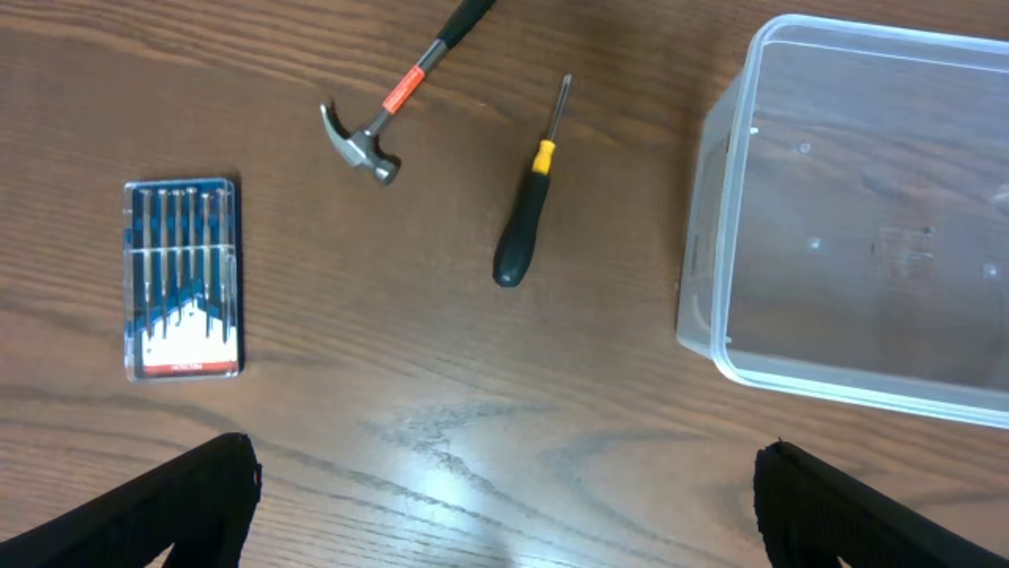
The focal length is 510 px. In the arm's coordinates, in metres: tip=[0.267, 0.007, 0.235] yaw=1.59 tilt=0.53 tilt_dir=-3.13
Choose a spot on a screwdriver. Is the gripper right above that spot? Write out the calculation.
Screwdriver: at (513, 257)
Going straight down, the gripper lands at: (503, 362)
Error right in the image ≈ 0.005 m
Error up in the image ≈ 0.068 m
Image right, in the arm's axes = (cos(yaw), sin(yaw)) = (cos(1.59), sin(1.59)) = (-0.019, 1.000)
Image up, in the arm's axes = (-sin(yaw), cos(yaw)) = (-1.000, -0.019)
Move = error right × image right + error up × image up = 0.005 × (-0.019, 1.000) + 0.068 × (-1.000, -0.019) = (-0.068, 0.004) m
Goal = tip + move = (0.267, 0.007) + (-0.068, 0.004) = (0.199, 0.011) m
Distance to move = √((-0.068)² + 0.004²) = 0.068 m
Lined up (within 0.02 m)? 0.068 ≥ 0.02, so no
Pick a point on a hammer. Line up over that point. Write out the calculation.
Hammer: at (355, 144)
Going straight down, the gripper lands at: (503, 362)
Error right in the image ≈ -0.101 m
Error up in the image ≈ 0.144 m
Image right, in the arm's axes = (cos(yaw), sin(yaw)) = (cos(1.59), sin(1.59)) = (-0.019, 1.000)
Image up, in the arm's axes = (-sin(yaw), cos(yaw)) = (-1.000, -0.019)
Move = error right × image right + error up × image up = -0.101 × (-0.019, 1.000) + 0.144 × (-1.000, -0.019) = (-0.142, -0.104) m
Goal = tip + move = (0.267, 0.007) + (-0.142, -0.104) = (0.125, -0.097) m
Distance to move = √((-0.142)² + (-0.104)²) = 0.176 m
Already lined up (within 0.02 m)? 0.176 ≥ 0.02, so no
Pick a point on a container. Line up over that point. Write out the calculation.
Container: at (845, 283)
Going straight down, the gripper lands at: (503, 362)
Error right in the image ≈ 0.228 m
Error up in the image ≈ 0.056 m
Image right, in the arm's axes = (cos(yaw), sin(yaw)) = (cos(1.59), sin(1.59)) = (-0.019, 1.000)
Image up, in the arm's axes = (-sin(yaw), cos(yaw)) = (-1.000, -0.019)
Move = error right × image right + error up × image up = 0.228 × (-0.019, 1.000) + 0.056 × (-1.000, -0.019) = (-0.060, 0.227) m
Goal = tip + move = (0.267, 0.007) + (-0.060, 0.227) = (0.207, 0.234) m
Distance to move = √((-0.060)² + 0.227²) = 0.235 m
Already lined up (within 0.02 m)? 0.235 ≥ 0.02, so no
